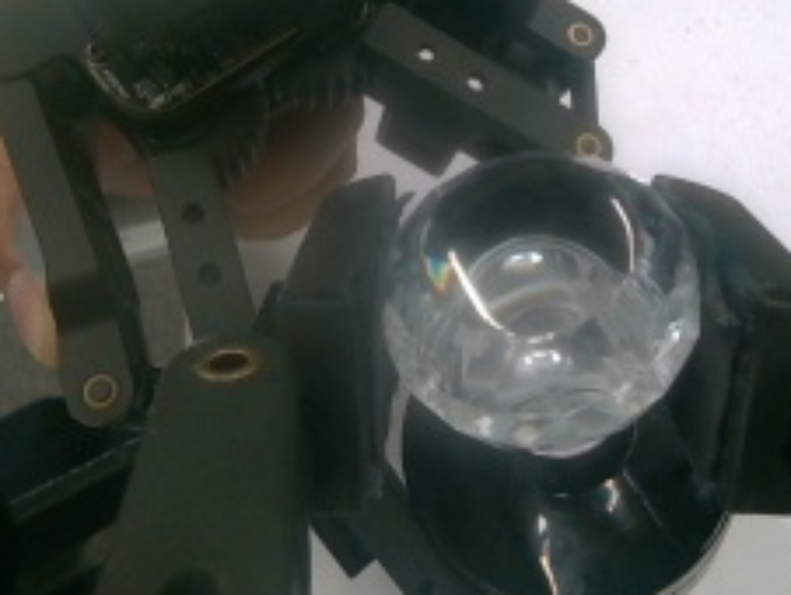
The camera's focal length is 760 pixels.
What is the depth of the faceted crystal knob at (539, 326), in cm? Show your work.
True size ≈ 3.5 cm
Edges: (521, 447), (565, 160)
Apparent size = sqrt((565 - 521)^2 + (447 - 160)^2) = 290 px
Distance from the camera = focal length * true size / apparent size = 760 * 3.5 / 290 = 9.2 cm
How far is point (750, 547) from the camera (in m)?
0.18
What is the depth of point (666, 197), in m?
0.10
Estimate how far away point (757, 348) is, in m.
0.08
